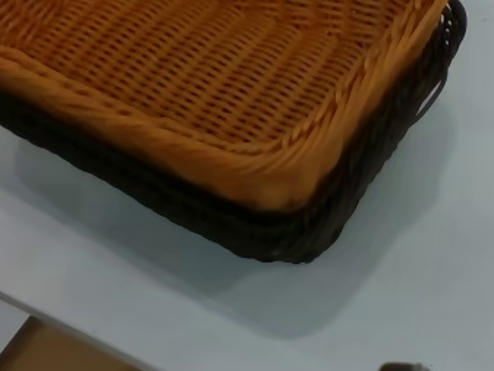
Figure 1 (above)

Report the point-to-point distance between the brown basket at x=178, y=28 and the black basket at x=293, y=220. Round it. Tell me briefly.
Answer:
The distance is about 20 centimetres.
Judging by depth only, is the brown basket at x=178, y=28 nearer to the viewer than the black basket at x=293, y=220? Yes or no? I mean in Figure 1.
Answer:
no
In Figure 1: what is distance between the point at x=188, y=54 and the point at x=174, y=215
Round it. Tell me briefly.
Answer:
Straight line: 15 centimetres.
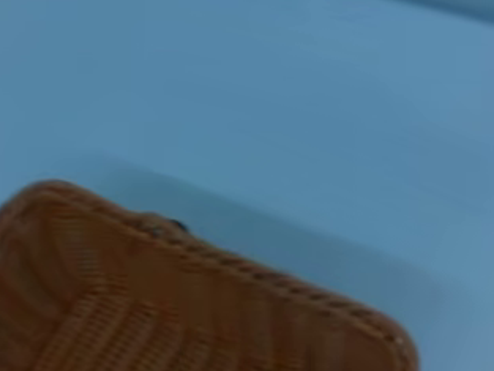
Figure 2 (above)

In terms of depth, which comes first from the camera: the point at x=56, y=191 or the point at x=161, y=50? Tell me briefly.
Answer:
The nearer one is the point at x=56, y=191.
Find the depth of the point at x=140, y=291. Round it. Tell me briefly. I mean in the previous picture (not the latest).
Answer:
It's roughly 54 centimetres from the lens.
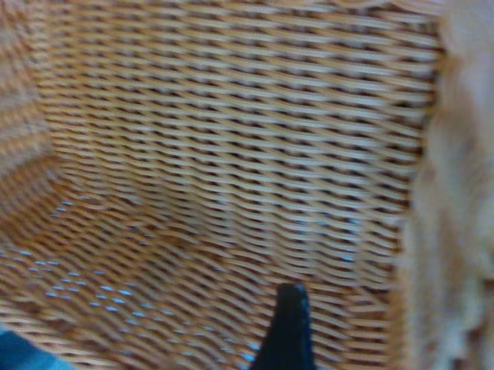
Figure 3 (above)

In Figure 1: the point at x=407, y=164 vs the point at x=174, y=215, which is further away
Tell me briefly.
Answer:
The farther one is the point at x=407, y=164.
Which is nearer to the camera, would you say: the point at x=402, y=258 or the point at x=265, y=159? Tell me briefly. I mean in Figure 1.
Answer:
The point at x=265, y=159 sits closer.
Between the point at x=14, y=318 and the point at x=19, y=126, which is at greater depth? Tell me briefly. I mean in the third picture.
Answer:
I'd go with the point at x=19, y=126.
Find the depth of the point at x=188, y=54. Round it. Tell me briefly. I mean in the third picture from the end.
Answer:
I'd estimate 58 centimetres.
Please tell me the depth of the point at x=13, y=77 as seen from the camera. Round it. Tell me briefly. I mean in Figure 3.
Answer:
Close to 30 centimetres.
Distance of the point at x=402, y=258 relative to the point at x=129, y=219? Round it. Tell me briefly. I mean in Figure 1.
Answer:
Looks like 17 centimetres.
